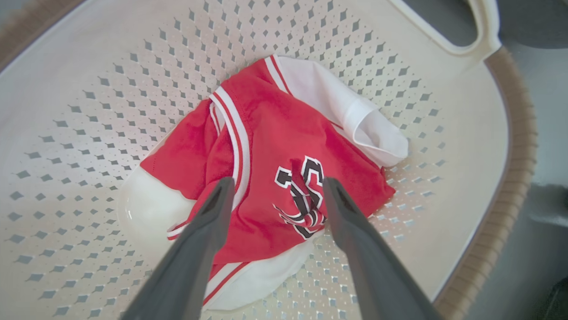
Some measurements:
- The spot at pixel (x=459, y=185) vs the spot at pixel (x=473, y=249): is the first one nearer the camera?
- No
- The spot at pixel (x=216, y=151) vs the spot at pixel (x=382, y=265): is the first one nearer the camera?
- No
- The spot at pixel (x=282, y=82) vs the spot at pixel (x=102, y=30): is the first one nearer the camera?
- No
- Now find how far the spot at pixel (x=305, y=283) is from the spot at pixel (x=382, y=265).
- 14.7 cm
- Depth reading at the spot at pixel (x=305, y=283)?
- 18.5 cm
